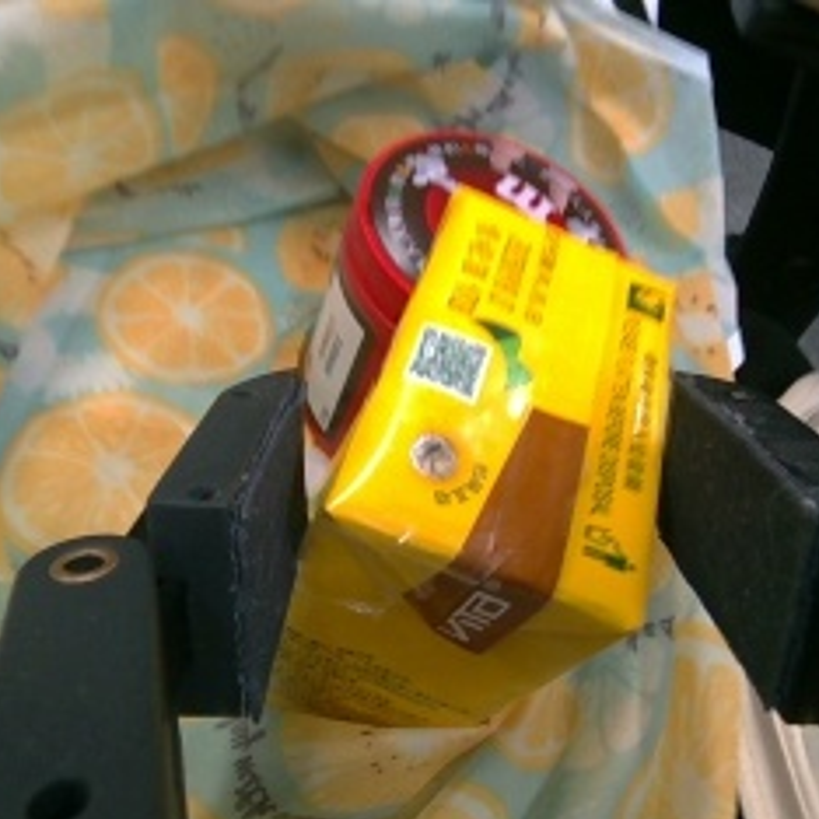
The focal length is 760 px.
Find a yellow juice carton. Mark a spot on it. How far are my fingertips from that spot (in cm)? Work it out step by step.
Where the fingertips would meet: at (476, 433), depth ~ 11.2 cm
Yellow juice carton: at (474, 579), depth ~ 8.9 cm
Forward = object depth - fingertip depth = 8.9 - 11.2 = -2.3 cm
Right of the fingertips ~ -0.2 cm
Down from the fingertips ~ 1.7 cm
Straight-line distance = sqrt(forward**2 + right**2 + down**2) = sqrt((-2.3)**2 + (-0.2)**2 + 1.7**2) = 2.9 cm
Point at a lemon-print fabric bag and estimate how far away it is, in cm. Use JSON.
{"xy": [5, 246], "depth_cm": 17.9}
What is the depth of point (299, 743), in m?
0.123
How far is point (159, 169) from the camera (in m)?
0.232
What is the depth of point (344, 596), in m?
0.085
